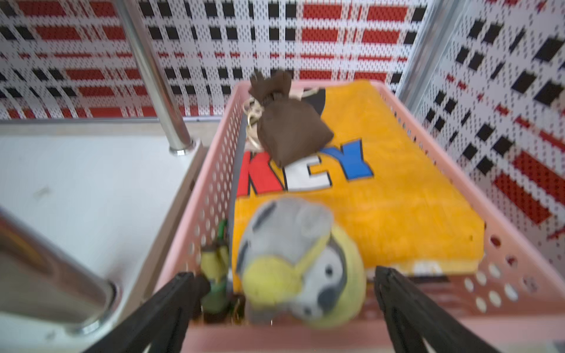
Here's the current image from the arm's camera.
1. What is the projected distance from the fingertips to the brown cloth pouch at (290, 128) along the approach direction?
0.147 m
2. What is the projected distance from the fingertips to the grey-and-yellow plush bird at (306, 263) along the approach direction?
0.009 m
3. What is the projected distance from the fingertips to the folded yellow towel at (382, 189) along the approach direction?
0.096 m
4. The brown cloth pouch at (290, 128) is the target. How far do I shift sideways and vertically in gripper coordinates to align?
0.006 m right; 0.034 m up
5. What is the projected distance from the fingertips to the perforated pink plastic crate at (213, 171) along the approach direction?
0.124 m
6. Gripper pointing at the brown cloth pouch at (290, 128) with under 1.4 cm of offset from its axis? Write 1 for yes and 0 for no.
0
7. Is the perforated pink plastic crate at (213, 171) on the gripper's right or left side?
left
